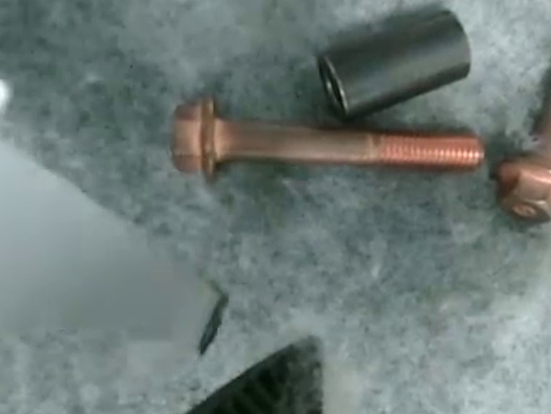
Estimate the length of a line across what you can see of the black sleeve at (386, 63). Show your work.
True size ~ 3.6 cm
Edge pixels: (324, 87), (465, 33)
Size in the image = sqrt((465 - 324)**2 + (87 - 33)**2) = 151 px
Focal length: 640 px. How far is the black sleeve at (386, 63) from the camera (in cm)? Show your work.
Depth = focal length * true size / size in the image = 640 * 3.6 / 151 = 15.3 cm
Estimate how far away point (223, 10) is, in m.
0.161
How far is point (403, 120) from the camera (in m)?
0.164
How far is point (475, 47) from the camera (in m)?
0.169
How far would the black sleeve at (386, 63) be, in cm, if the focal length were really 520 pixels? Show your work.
Depth = focal length * true size / size in the image = 520 * 3.6 / 151 = 12.4 cm
